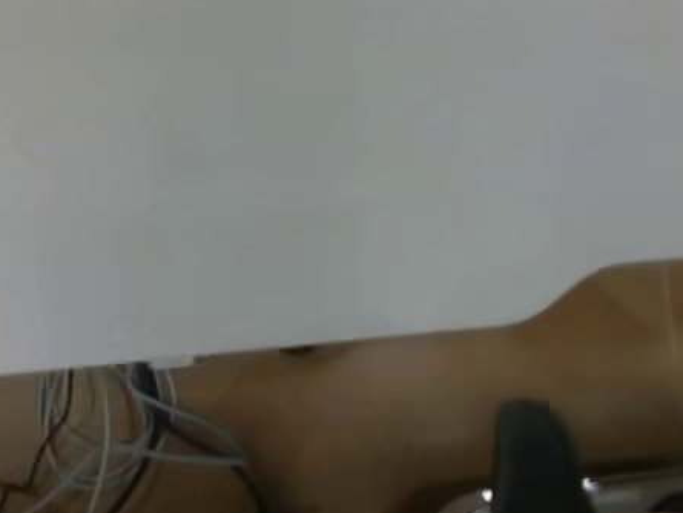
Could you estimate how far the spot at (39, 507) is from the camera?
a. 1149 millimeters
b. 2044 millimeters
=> a.
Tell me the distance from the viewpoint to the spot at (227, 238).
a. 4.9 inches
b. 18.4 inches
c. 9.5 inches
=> b.
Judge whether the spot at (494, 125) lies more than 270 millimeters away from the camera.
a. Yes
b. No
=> a.
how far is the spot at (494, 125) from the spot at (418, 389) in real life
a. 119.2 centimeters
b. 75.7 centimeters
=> b.
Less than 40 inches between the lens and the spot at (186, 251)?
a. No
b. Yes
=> b.
